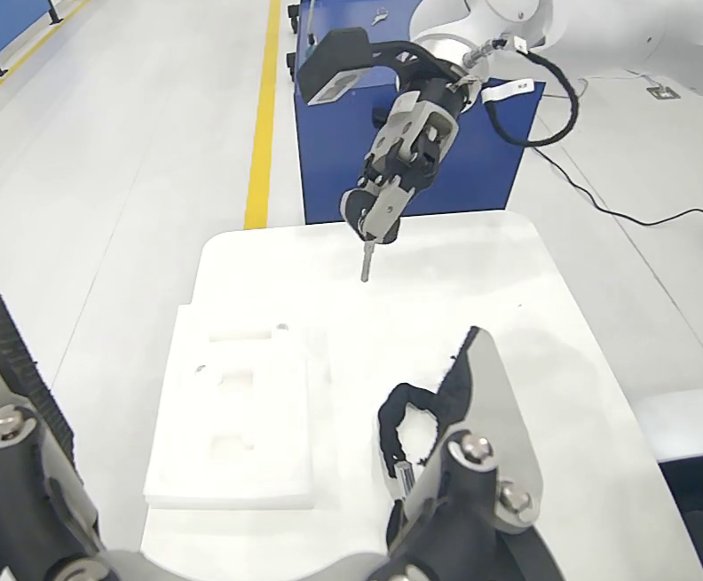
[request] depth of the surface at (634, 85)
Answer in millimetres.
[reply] 2438
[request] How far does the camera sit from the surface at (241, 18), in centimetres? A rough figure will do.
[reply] 350
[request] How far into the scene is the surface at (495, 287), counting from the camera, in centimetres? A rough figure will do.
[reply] 73
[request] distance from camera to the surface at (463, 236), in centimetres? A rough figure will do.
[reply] 81
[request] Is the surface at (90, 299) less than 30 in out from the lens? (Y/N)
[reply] N.
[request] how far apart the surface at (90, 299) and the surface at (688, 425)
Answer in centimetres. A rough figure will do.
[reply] 172
